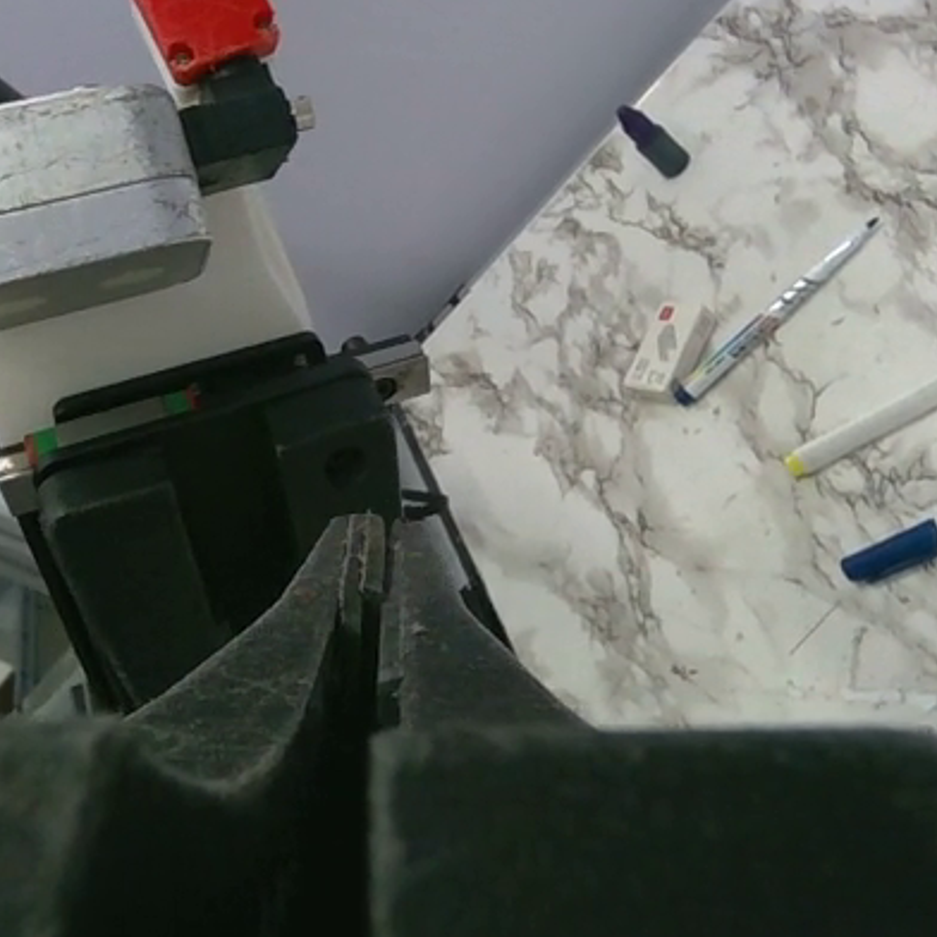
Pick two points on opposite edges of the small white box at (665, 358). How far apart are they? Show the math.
True size ≈ 5.5 cm
Edge pixels: (650, 395), (689, 305)
Size in pixels = √((689 − 650)² + (395 − 305)²) = 98 px
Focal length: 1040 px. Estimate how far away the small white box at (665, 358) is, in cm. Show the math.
Distance = focal length × true size / size in pixels = 1040 × 5.5 / 98 = 58.4 cm
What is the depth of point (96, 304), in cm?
17.3
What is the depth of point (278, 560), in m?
0.192
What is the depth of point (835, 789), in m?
0.032
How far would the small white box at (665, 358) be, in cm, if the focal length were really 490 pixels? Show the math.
Distance = focal length × true size / size in pixels = 490 × 5.5 / 98 = 27.5 cm
